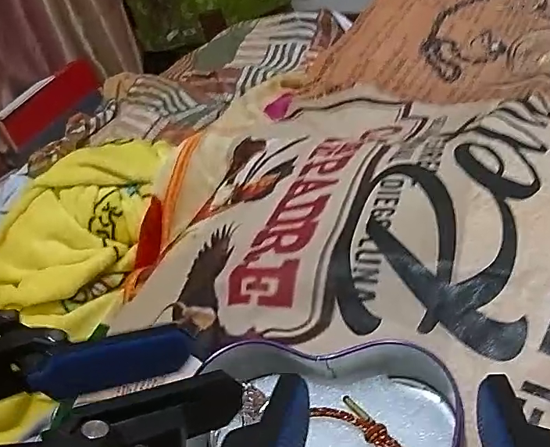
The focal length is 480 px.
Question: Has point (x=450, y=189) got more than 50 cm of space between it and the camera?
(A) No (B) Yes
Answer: A

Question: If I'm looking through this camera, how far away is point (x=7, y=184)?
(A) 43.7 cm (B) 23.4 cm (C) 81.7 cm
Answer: C

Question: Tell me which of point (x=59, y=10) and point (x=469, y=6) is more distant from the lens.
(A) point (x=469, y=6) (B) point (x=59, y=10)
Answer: B

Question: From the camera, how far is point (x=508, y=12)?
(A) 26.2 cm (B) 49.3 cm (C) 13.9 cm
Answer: B

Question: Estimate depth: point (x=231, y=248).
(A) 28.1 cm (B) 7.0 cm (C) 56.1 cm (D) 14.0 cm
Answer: A

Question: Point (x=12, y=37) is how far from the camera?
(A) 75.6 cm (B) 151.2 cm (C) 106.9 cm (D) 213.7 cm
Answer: B

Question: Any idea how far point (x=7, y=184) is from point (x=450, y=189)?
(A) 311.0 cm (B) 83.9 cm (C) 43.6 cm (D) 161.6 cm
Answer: B

